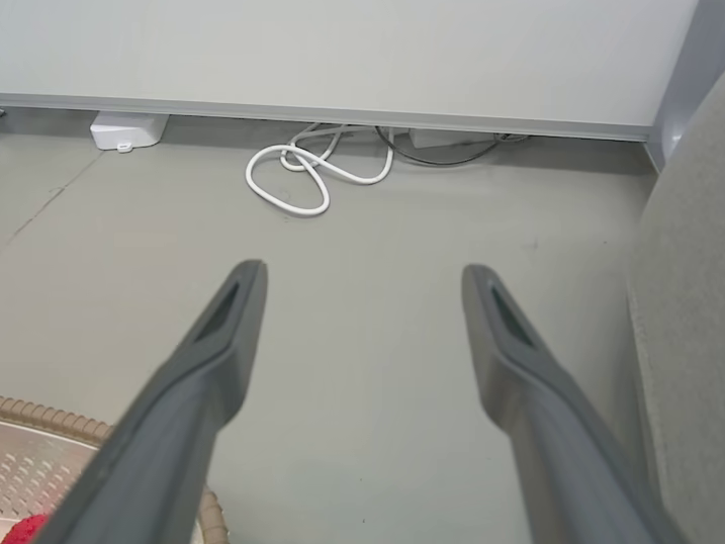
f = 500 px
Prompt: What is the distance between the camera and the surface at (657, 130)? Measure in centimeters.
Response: About 54.2 cm.

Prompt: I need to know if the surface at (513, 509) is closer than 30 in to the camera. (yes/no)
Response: Yes.

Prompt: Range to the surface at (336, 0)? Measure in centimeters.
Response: Around 51.5 cm.

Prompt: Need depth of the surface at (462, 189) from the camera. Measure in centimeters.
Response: That's 61.8 cm.

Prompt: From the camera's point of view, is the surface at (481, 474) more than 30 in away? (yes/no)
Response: No.

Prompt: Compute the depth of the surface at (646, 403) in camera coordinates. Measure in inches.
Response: It's 11.1 in away.

